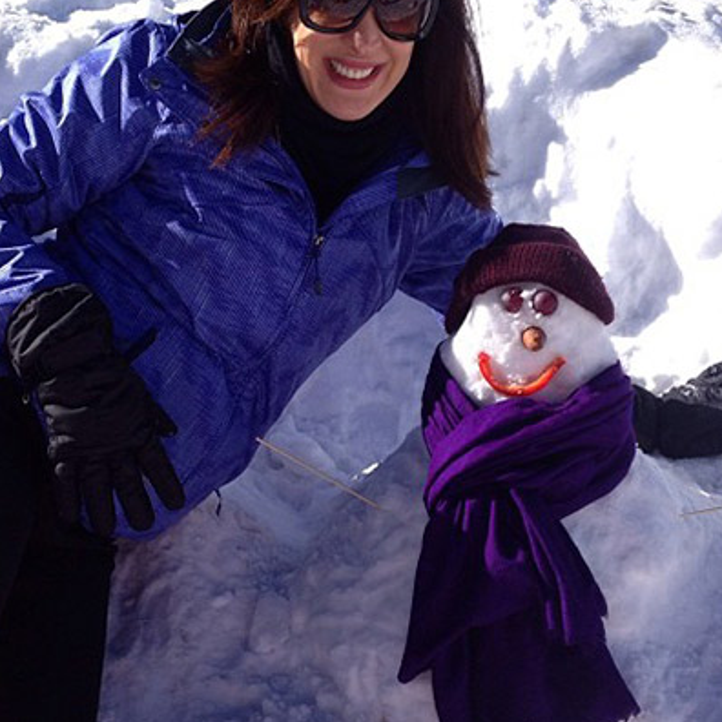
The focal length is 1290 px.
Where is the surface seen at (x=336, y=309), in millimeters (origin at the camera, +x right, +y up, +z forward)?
(-47, 98, 2446)

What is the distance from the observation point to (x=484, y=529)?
2257 mm

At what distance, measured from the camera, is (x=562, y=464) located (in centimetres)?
226

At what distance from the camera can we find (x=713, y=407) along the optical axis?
3.27m

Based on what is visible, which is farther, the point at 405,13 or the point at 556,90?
the point at 556,90

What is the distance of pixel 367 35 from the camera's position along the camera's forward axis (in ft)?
7.28

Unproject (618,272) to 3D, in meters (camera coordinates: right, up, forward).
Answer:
(0.78, 0.27, 3.96)

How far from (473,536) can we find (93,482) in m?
0.66

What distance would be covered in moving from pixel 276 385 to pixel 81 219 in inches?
18.8

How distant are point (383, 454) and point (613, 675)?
137cm

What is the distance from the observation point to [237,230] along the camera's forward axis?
2.32 meters

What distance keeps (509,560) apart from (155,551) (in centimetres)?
91

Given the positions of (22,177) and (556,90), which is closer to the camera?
(22,177)

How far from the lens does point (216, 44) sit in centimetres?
231

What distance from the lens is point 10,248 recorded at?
2182 mm

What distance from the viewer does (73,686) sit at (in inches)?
86.7

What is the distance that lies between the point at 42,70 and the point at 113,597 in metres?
1.91

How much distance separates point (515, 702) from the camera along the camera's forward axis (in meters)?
2.23

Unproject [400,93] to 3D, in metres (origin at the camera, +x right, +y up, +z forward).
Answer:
(0.07, 0.50, 2.45)

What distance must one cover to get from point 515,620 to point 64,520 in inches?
32.1
